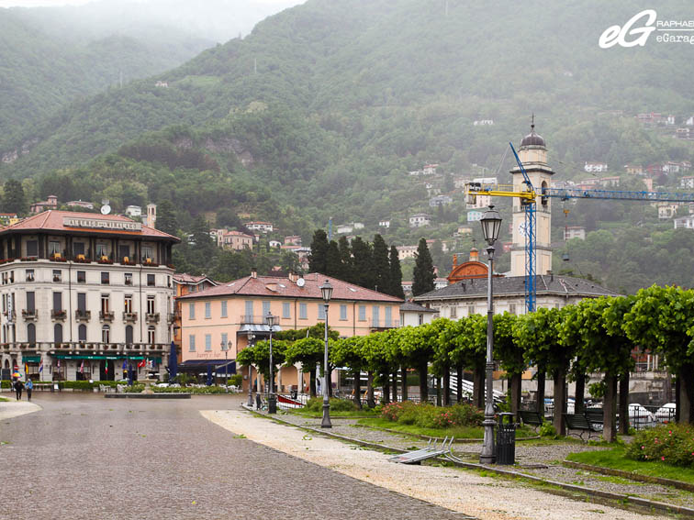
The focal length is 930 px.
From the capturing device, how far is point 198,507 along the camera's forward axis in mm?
16513

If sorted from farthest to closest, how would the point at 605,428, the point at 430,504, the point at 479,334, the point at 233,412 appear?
the point at 233,412, the point at 479,334, the point at 605,428, the point at 430,504

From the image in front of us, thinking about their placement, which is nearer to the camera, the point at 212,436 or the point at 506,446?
the point at 506,446

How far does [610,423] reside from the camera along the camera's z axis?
95.7 feet

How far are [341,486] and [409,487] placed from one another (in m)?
1.44

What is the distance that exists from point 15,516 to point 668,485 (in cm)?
1310

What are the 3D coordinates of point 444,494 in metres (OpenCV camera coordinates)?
(1.92, 4.62, 18.36)

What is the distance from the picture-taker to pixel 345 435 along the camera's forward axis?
34.6 metres

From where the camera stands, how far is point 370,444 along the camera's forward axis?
100 ft

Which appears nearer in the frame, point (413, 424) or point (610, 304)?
point (610, 304)

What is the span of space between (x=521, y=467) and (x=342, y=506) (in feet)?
26.4

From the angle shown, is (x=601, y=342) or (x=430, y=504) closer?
(x=430, y=504)

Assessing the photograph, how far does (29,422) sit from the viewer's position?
137 feet

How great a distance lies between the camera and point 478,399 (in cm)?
3829

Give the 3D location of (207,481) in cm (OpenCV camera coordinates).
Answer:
(-305, 485, 2045)

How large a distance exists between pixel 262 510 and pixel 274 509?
0.24 m

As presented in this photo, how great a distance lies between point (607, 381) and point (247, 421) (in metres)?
19.9

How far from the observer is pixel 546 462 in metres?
24.6

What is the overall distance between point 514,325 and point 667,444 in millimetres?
12949

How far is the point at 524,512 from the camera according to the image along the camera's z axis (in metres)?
16.3

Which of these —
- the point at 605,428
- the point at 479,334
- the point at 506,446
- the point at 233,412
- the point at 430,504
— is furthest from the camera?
the point at 233,412

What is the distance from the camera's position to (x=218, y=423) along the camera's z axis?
42.2 meters

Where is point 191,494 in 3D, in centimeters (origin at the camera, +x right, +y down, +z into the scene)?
(-303, 457, 1815)
